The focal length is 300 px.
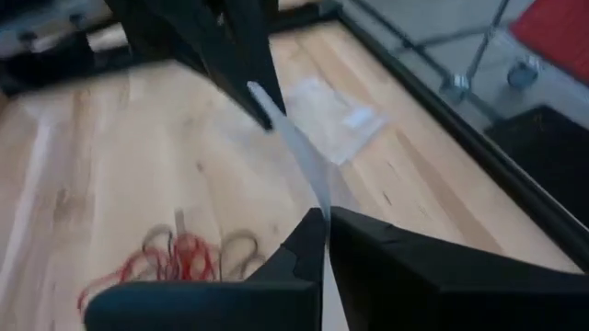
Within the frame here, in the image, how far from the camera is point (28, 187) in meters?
0.371

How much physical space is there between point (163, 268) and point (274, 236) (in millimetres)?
115

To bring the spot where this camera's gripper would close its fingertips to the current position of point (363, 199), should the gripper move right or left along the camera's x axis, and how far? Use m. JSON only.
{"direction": "right", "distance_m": 0.066}

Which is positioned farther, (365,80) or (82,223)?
(365,80)

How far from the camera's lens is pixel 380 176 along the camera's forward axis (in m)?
0.357

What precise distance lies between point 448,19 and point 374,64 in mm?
1984

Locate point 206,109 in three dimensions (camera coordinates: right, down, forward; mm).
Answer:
(-134, -87, 447)

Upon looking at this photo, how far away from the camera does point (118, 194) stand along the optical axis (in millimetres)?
358

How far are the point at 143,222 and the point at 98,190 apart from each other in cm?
8.4

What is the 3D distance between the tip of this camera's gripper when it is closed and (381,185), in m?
0.256

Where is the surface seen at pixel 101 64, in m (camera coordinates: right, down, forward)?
(-0.333, -0.176, 0.505)

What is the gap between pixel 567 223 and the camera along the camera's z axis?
0.293 metres

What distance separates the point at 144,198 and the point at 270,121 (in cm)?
29.5

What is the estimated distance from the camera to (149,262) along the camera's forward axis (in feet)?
0.990

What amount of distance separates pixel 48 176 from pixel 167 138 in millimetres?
153

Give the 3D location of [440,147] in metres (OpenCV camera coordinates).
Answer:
(0.185, -0.025, 0.380)

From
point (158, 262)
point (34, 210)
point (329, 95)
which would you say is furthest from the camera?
point (329, 95)

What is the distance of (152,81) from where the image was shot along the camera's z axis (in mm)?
500

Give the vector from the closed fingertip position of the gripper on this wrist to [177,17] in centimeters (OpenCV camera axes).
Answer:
(-5.5, -7.5, 0.1)

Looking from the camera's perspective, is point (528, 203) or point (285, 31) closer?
point (528, 203)

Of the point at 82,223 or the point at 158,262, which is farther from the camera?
the point at 82,223

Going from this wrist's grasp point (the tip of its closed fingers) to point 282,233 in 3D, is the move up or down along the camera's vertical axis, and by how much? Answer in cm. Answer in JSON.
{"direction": "down", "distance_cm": 5.2}

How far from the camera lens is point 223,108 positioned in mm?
449

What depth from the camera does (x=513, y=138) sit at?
580mm

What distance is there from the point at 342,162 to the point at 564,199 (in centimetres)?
41.1

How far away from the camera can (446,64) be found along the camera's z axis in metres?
1.702

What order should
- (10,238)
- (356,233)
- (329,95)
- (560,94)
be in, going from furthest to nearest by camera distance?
(560,94), (329,95), (10,238), (356,233)
